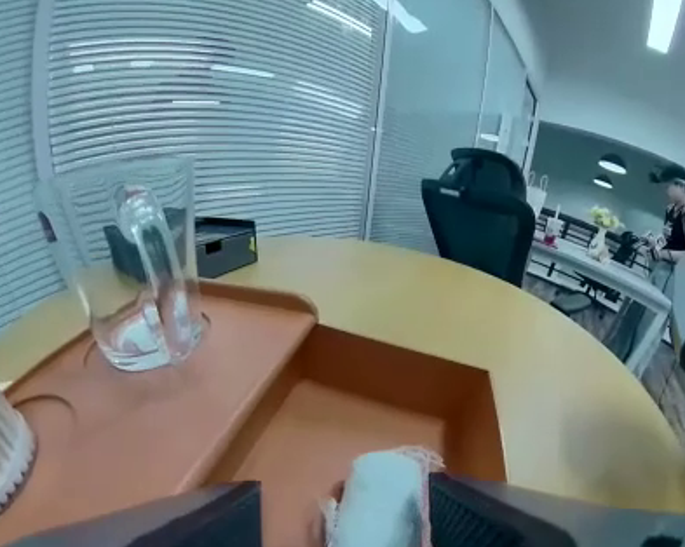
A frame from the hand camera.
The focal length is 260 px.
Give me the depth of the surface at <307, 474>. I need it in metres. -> 0.123 metres.
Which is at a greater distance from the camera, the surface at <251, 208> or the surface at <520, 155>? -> The surface at <520, 155>.
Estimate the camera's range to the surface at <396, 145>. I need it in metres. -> 1.215 metres.
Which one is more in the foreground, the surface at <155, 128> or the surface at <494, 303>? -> The surface at <494, 303>.
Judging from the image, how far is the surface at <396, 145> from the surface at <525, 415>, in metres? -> 1.264 metres.
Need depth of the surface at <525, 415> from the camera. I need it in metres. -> 0.182 metres.
